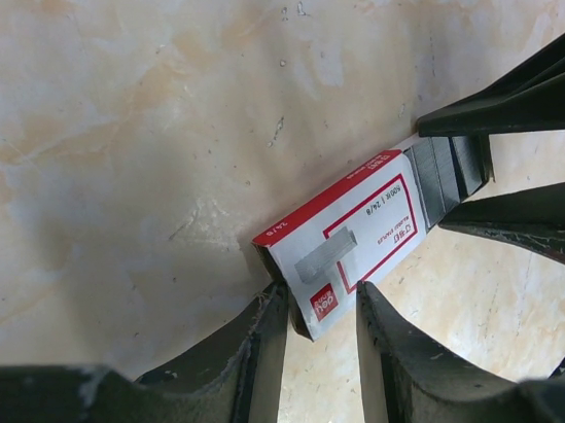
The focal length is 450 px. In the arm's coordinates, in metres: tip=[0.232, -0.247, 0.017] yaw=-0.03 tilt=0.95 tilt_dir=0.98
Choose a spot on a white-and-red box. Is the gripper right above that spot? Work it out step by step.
White-and-red box: at (348, 235)
Going straight down, the gripper lands at: (317, 292)
Error right in the image ≈ 0.013 m
Error up in the image ≈ 0.018 m
Image right, in the arm's axes = (cos(yaw), sin(yaw)) = (cos(-0.03), sin(-0.03)) = (1.000, -0.030)
Image up, in the arm's axes = (-sin(yaw), cos(yaw)) = (0.030, 1.000)
Move = error right * image right + error up * image up = 0.013 * (1.000, -0.030) + 0.018 * (0.030, 1.000) = (0.014, 0.018) m
Goal = tip + move = (0.232, -0.247) + (0.014, 0.018) = (0.246, -0.229) m
Length of the move = sqrt(0.014^2 + 0.018^2) = 0.023 m
Lined up (within 0.02 m)? 0.023 >= 0.02, so no
